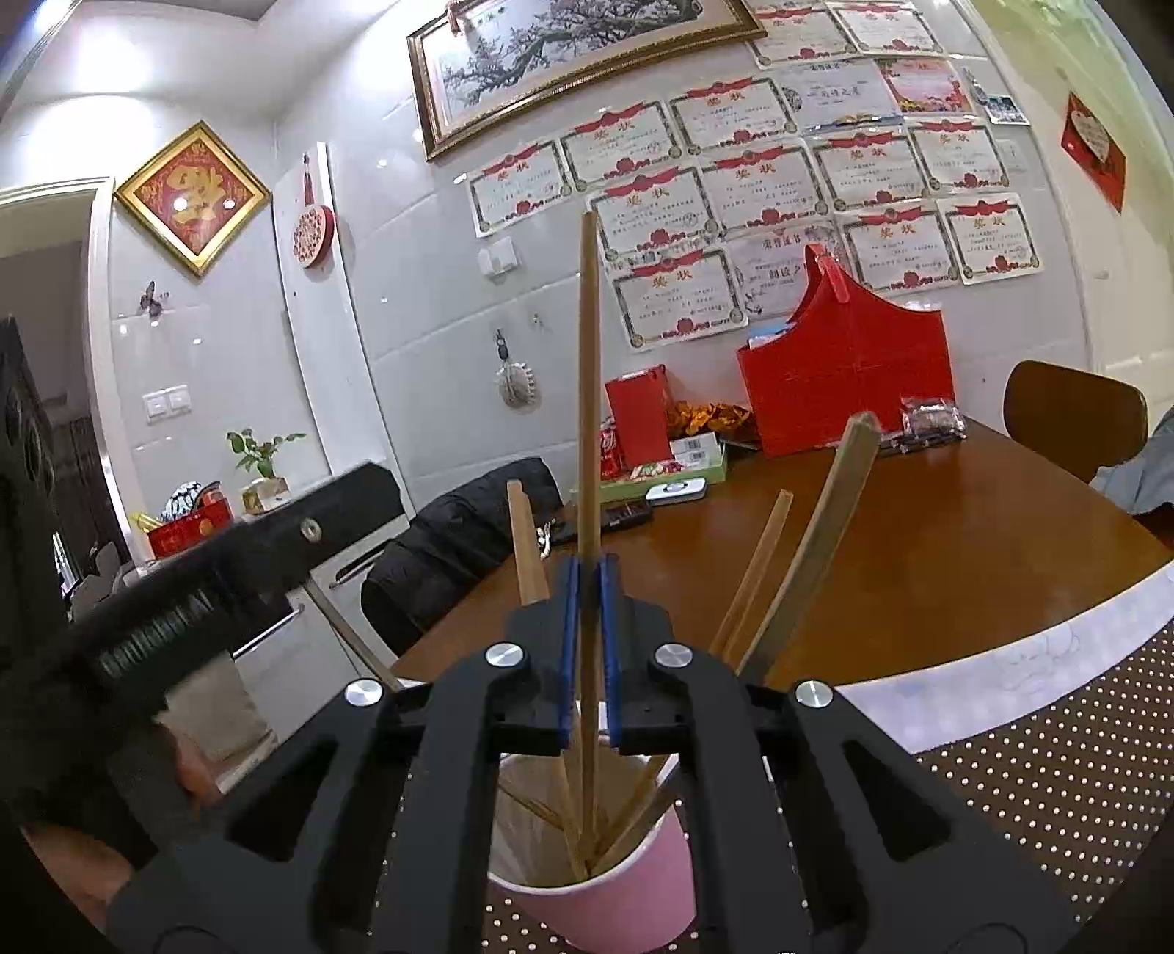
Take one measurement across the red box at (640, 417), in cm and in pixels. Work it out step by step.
Physical size ≈ 11.3 cm
Endpoints: (615, 423), (667, 411)
Size in pixels = √((667 − 615)² + (423 − 411)²) = 53 px
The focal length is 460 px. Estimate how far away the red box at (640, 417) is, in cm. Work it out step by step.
Depth = focal length × physical size ÷ size in pixels = 460 × 11.3 ÷ 53 = 98.1 cm
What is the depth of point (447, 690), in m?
0.071
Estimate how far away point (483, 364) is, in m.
1.213
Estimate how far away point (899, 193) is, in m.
0.764
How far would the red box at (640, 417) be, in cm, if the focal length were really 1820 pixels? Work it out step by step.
Depth = focal length × physical size ÷ size in pixels = 1820 × 11.3 ÷ 53 = 388.0 cm
